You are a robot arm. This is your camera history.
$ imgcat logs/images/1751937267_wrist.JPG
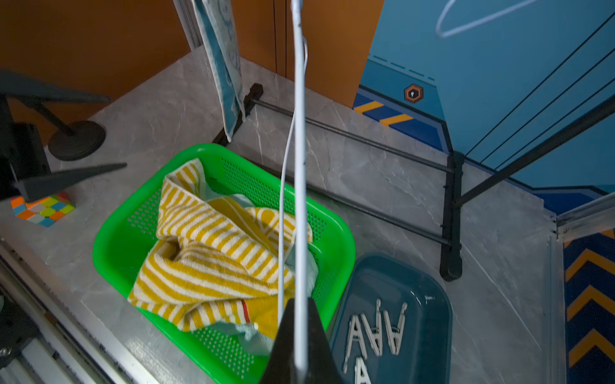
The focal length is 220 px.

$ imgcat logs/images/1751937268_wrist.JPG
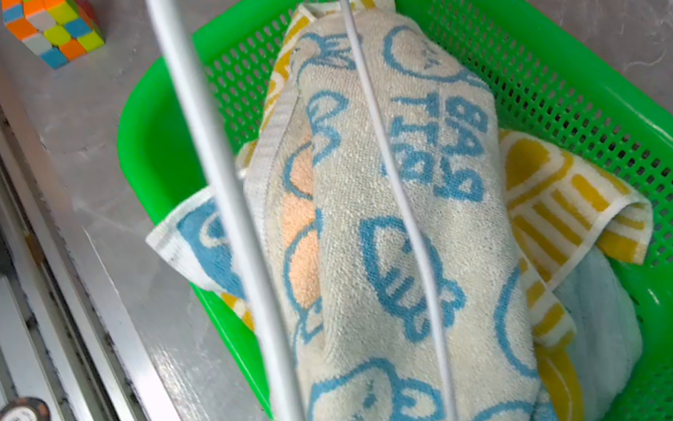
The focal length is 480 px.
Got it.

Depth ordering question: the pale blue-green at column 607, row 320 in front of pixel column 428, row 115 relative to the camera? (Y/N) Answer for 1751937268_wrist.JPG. N
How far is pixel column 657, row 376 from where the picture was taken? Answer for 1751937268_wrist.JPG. 272 millimetres
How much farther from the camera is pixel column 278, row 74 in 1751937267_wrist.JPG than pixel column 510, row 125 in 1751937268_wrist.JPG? 351 millimetres
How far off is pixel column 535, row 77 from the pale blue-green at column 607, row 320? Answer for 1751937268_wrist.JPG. 157 millimetres
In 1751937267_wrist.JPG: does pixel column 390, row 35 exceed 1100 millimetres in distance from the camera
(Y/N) N
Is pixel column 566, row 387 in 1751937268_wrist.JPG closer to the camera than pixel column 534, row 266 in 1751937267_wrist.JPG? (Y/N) Y
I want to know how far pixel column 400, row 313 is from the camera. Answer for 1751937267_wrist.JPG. 388 millimetres
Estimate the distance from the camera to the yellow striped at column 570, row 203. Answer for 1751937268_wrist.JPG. 290 millimetres
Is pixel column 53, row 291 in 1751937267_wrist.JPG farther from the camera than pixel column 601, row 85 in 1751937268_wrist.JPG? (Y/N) Y
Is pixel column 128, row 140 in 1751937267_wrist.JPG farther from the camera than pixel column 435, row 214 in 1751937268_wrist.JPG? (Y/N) Y
